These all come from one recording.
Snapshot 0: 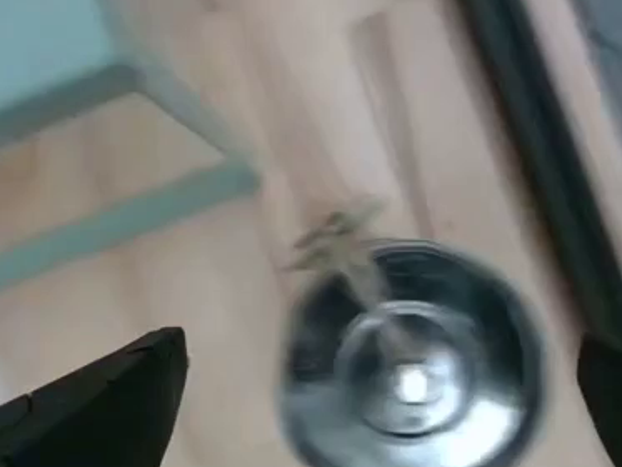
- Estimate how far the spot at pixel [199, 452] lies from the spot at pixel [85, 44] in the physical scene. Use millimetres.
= 197
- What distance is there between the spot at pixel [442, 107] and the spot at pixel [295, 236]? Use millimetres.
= 83
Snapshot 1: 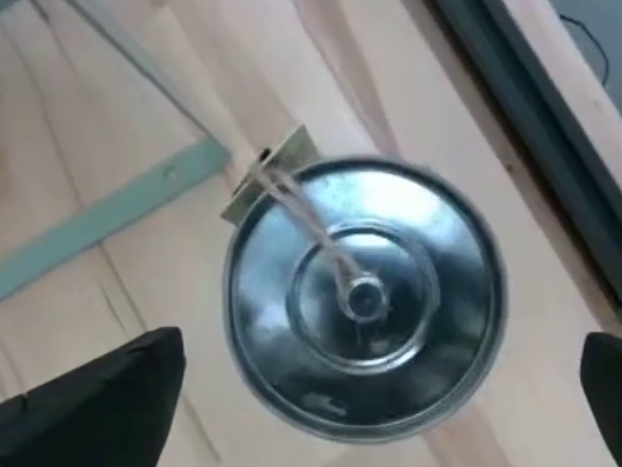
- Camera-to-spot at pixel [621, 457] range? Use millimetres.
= 91
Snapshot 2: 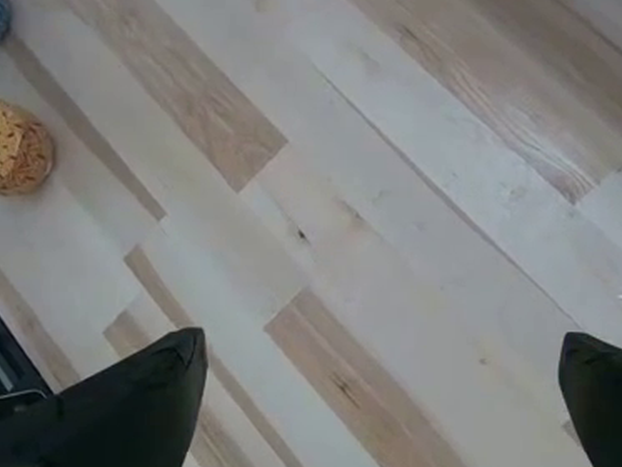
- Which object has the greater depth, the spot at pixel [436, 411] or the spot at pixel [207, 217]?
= spot at pixel [207, 217]
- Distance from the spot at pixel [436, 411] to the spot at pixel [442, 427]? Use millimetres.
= 10
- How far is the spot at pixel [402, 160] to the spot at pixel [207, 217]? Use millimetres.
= 130
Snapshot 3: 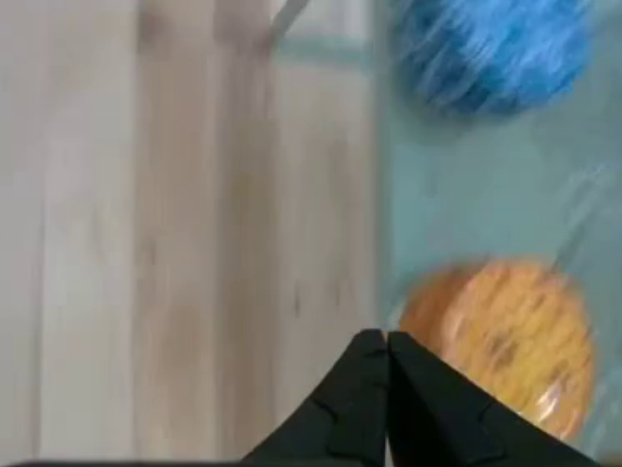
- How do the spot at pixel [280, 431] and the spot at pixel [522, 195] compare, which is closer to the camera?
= spot at pixel [280, 431]
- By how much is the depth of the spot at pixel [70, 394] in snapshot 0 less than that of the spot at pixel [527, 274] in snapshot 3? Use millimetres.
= 85
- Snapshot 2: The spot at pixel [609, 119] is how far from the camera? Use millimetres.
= 293
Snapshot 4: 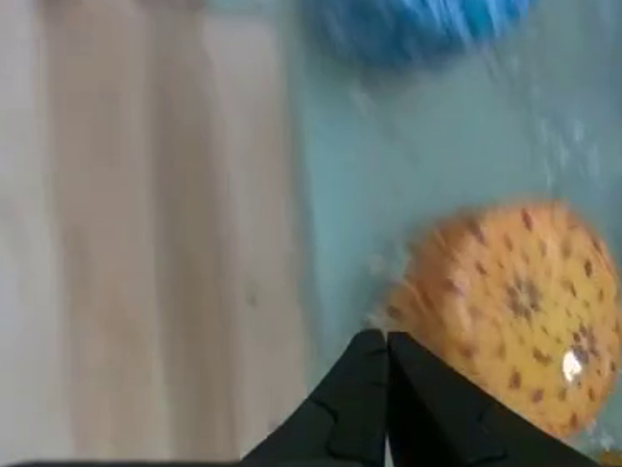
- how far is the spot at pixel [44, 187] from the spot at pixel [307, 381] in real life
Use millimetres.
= 170
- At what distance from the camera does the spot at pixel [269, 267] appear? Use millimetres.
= 306
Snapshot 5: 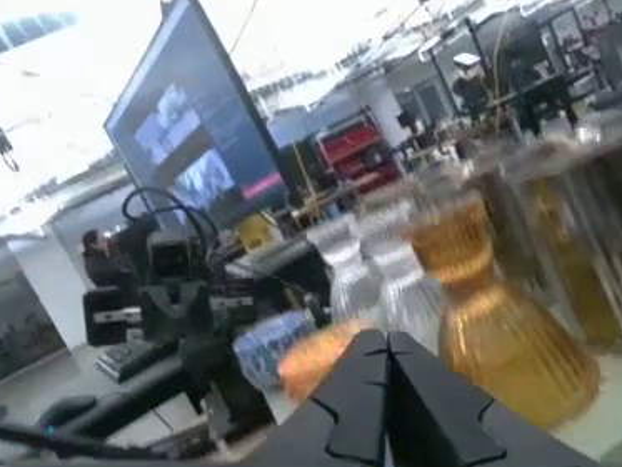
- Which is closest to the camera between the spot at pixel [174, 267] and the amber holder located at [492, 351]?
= amber holder located at [492, 351]
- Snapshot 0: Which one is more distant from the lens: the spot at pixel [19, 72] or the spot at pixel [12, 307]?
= spot at pixel [12, 307]
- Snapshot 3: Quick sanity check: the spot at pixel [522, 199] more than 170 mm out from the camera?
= yes
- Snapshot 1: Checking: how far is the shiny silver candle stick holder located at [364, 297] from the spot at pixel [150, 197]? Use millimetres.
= 136
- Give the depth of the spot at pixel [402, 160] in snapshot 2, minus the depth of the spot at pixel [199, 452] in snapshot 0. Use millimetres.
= 85
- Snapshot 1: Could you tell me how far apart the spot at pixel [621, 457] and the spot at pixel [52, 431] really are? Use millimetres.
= 91
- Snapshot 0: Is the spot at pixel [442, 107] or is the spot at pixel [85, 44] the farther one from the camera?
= spot at pixel [442, 107]
